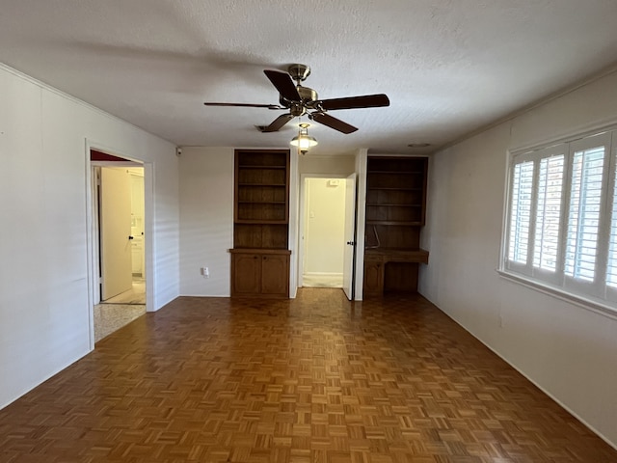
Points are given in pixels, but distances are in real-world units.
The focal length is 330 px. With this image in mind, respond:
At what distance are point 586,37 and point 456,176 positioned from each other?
2.72 meters

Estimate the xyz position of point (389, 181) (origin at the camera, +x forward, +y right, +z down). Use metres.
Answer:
(5.74, 1.43, -0.87)

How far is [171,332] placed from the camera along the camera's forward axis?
12.1 ft

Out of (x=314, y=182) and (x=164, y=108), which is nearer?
(x=164, y=108)

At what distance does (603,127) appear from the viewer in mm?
2154

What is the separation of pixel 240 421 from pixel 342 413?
0.69 m

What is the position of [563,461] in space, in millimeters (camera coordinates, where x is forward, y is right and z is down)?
(1863, 1450, 1308)

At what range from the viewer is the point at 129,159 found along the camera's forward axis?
153 inches

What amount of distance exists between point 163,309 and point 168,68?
336 cm

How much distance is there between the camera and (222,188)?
5121mm

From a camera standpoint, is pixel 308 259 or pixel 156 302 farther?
pixel 308 259

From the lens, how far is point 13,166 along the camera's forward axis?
232 cm

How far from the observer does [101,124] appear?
3.27 metres

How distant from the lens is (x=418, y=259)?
5.29 metres

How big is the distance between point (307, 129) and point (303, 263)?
139 inches

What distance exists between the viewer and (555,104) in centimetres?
259

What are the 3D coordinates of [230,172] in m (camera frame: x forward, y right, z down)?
(5.11, -1.21, -0.92)

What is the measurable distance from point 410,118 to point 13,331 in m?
3.74

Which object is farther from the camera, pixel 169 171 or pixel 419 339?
pixel 169 171

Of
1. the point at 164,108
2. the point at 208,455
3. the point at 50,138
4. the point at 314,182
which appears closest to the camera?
the point at 208,455

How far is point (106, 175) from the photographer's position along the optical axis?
15.7 feet

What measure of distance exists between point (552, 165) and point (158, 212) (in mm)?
4418

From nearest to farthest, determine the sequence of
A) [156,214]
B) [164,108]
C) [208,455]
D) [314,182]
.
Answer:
[208,455]
[164,108]
[156,214]
[314,182]
